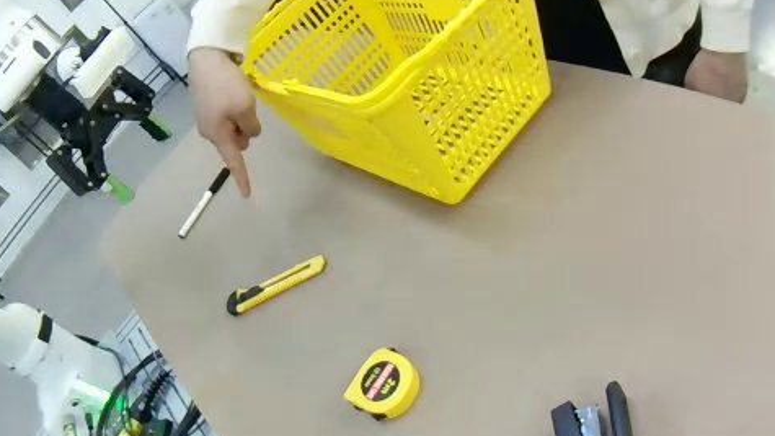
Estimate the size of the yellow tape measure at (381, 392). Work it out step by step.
Actual span ~ 5.7 cm
Edges: (369, 412), (405, 357)
Span in the image = sqrt((405 - 369)**2 + (412 - 357)**2) = 66 px
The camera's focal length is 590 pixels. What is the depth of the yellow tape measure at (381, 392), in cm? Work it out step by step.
Distance = focal length * actual span / span in the image = 590 * 5.7 / 66 = 51.0 cm
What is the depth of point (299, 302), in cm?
66.7
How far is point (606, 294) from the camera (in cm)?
48.0
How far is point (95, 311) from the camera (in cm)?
285.2
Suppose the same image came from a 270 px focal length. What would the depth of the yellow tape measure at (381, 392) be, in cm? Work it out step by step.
Distance = focal length * actual span / span in the image = 270 * 5.7 / 66 = 23.3 cm
